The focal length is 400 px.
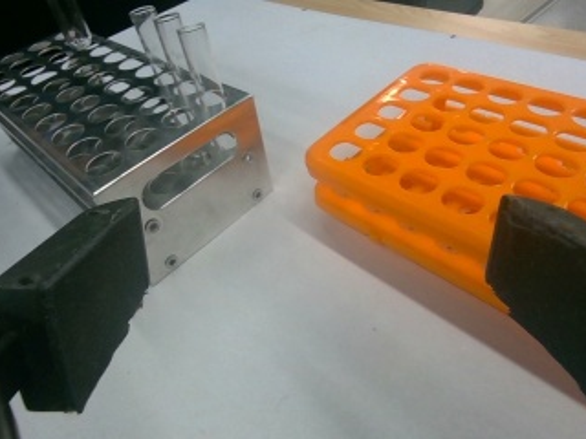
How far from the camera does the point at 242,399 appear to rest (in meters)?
0.18

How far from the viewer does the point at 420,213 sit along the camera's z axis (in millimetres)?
180

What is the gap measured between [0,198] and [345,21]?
39.2cm

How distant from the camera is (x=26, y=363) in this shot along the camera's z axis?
6.4cm

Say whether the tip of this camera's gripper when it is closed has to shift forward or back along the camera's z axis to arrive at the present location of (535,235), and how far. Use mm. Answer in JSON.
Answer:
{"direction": "back", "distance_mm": 32}

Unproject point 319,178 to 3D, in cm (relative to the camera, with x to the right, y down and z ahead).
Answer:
(1.4, -2.2, 21.8)

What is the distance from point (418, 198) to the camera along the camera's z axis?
18.3 centimetres

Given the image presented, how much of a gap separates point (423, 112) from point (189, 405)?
0.20m

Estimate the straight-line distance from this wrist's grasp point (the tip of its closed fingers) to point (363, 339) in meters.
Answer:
0.10

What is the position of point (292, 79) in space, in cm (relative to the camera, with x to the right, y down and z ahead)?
(-0.1, -13.4, 38.0)

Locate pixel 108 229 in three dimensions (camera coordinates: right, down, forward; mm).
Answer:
(-36, 2, 77)

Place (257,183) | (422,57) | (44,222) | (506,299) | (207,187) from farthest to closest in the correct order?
(422,57)
(44,222)
(257,183)
(207,187)
(506,299)

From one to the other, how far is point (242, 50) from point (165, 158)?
289 millimetres

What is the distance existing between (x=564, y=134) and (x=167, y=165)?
20.7 centimetres

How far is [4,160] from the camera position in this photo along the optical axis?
35.3 centimetres

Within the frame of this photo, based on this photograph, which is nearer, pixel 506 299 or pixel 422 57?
pixel 506 299

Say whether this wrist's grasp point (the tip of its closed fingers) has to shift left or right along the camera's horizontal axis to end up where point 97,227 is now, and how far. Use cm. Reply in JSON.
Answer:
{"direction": "left", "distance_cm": 4.5}

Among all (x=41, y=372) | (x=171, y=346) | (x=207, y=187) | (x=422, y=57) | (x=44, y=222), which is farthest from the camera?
(x=422, y=57)

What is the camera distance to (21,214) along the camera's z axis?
29.7 cm

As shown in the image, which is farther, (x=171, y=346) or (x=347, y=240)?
(x=347, y=240)

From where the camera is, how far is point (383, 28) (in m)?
0.43

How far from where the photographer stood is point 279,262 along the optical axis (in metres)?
0.23

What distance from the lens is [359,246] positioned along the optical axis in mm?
231

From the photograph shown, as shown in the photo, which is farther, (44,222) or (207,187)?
(44,222)

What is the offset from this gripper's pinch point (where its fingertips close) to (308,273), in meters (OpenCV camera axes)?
(0.001, 0.024, 0.111)

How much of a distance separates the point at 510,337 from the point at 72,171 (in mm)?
224

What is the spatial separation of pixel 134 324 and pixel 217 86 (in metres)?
0.14
